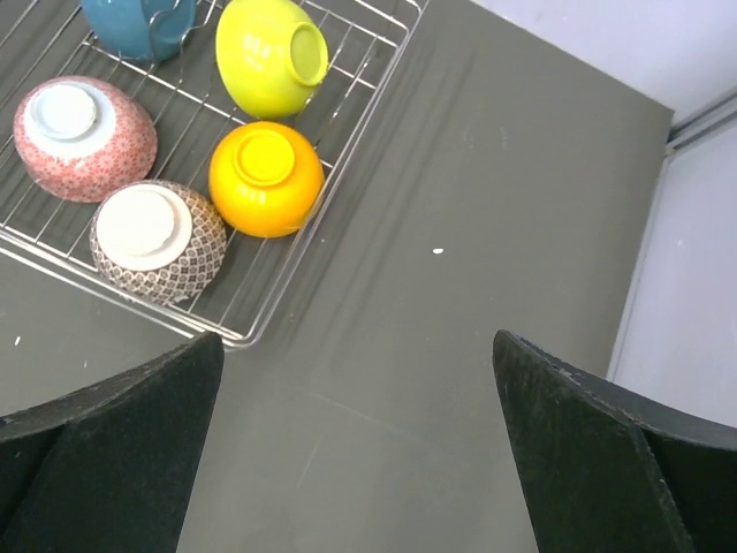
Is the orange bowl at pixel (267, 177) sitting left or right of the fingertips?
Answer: left
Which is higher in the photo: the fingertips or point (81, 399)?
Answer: the fingertips
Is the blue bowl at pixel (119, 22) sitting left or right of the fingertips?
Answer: left
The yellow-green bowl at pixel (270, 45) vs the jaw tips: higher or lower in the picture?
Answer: higher
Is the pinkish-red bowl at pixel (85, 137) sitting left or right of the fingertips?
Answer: left
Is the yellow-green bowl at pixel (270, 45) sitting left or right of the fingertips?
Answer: left
